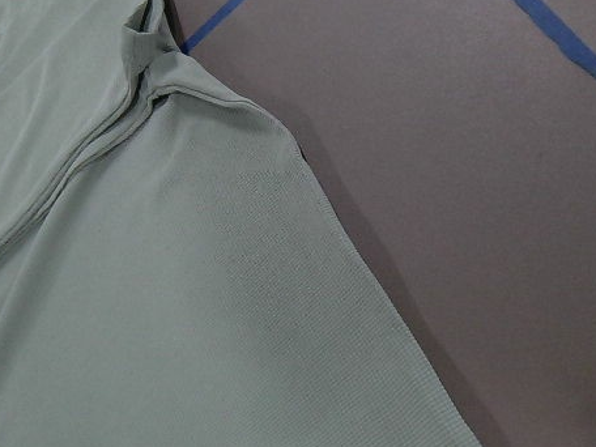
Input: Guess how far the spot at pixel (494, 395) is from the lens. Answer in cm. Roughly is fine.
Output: Around 26 cm.
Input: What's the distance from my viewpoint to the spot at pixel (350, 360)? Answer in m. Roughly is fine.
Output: Around 0.30 m.
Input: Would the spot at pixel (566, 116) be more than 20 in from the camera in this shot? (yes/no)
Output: No.
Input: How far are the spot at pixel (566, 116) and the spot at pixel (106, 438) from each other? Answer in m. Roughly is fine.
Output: Around 0.31 m.
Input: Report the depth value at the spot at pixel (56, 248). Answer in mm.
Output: Around 435 mm.
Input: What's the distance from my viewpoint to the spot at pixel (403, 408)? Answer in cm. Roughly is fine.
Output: Around 28 cm.
